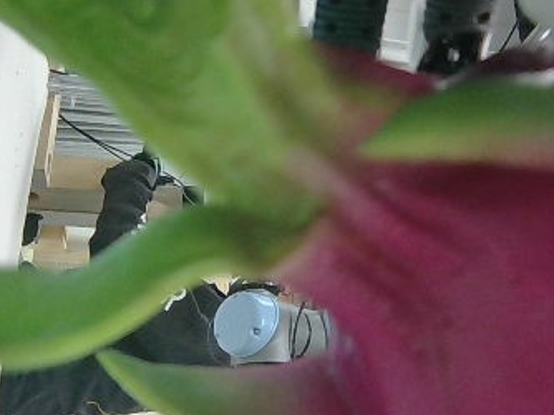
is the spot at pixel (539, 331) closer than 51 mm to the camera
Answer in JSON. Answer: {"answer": false}
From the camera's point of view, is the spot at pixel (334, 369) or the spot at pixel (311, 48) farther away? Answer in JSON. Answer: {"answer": "spot at pixel (334, 369)"}
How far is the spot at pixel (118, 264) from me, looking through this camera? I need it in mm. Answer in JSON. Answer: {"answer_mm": 113}
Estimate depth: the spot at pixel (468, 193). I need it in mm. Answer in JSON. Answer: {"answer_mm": 103}
